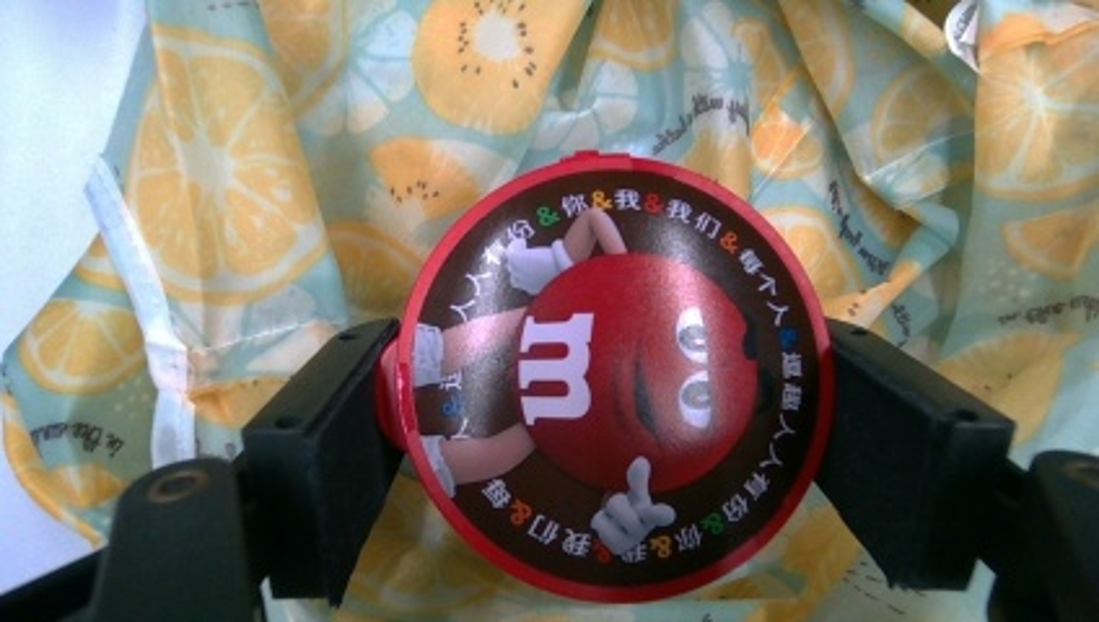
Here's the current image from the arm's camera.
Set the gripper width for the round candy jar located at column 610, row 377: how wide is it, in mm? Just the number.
63

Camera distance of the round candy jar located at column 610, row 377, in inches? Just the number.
3.2

